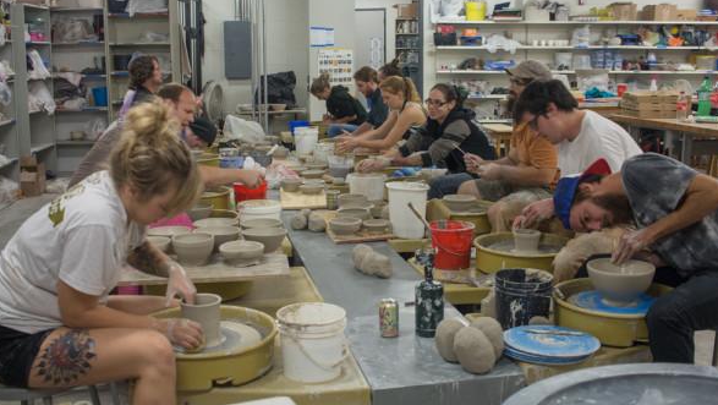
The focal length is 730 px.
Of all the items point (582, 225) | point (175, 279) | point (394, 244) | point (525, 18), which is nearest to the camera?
point (175, 279)

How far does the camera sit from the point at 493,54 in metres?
11.0

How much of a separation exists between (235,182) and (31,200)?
16.8 ft

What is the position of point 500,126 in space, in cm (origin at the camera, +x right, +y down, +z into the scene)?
(167, -89, 859)

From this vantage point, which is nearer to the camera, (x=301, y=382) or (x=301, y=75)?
(x=301, y=382)

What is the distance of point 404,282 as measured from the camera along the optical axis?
270 cm

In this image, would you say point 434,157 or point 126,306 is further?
point 434,157

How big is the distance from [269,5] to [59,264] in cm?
947

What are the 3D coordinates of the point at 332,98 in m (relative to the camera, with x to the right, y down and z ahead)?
(-0.29, -1.11, 7.79)

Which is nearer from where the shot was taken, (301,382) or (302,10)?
(301,382)

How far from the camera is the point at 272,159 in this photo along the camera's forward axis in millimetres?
5331

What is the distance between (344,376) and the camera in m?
1.92

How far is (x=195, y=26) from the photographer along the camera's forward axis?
1016cm

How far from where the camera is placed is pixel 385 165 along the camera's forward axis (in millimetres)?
4589

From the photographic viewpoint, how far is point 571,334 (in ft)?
6.88

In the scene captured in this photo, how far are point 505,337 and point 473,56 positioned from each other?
368 inches

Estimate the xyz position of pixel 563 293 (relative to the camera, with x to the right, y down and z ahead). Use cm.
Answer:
(68, 30, 242)

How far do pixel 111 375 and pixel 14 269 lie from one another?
0.38 m

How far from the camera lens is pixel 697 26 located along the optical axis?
11.0 m

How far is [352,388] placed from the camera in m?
1.85

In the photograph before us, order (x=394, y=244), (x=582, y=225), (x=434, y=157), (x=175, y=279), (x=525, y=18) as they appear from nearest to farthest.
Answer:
(x=175, y=279)
(x=582, y=225)
(x=394, y=244)
(x=434, y=157)
(x=525, y=18)

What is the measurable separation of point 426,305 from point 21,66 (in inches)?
283

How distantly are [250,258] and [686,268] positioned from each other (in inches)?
56.2
